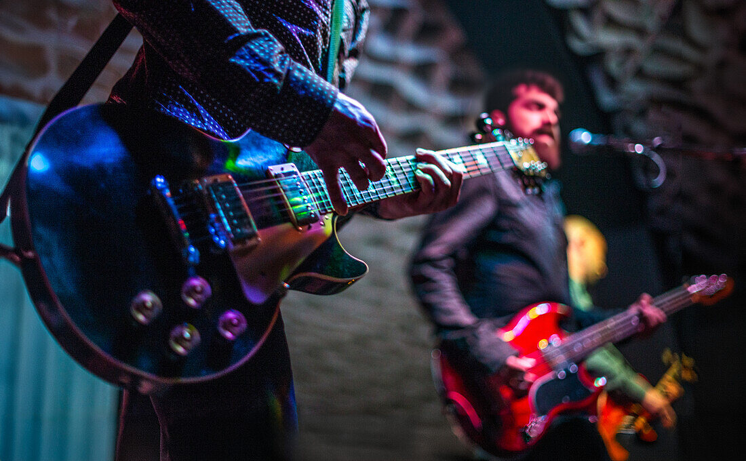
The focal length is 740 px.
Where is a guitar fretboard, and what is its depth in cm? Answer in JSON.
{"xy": [407, 175], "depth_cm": 122.6}
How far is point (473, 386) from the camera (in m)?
1.665
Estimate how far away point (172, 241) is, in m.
0.933
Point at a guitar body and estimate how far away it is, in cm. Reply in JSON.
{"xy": [159, 245], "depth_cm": 92.2}
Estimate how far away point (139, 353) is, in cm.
87.6
